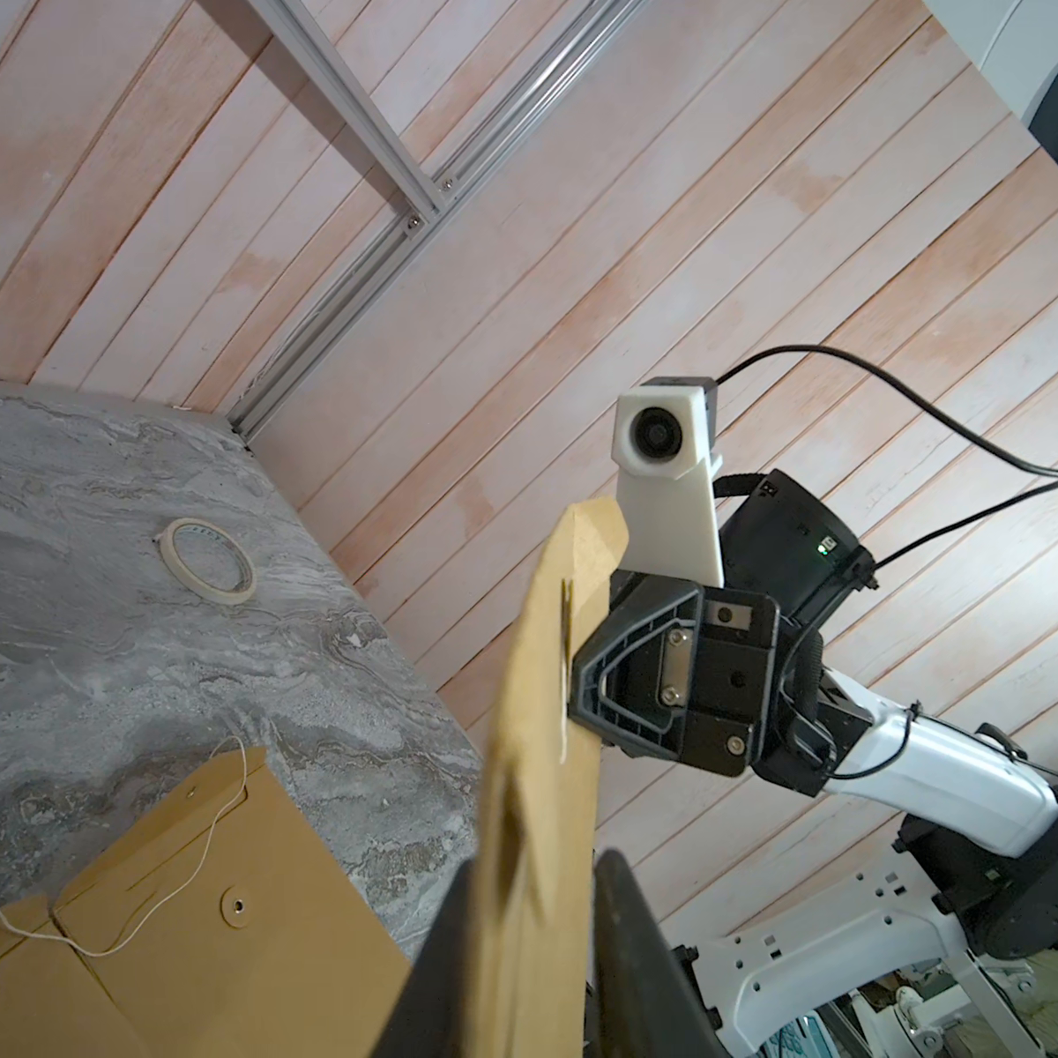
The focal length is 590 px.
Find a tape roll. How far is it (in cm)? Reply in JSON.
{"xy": [232, 597], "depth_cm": 55.1}
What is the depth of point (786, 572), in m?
0.293
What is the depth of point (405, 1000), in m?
0.067
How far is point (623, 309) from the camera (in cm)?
74.7
